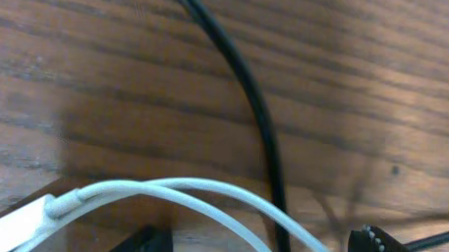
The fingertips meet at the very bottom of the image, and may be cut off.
The gap from the gripper tips to the small white plug is around 6.2 centimeters.
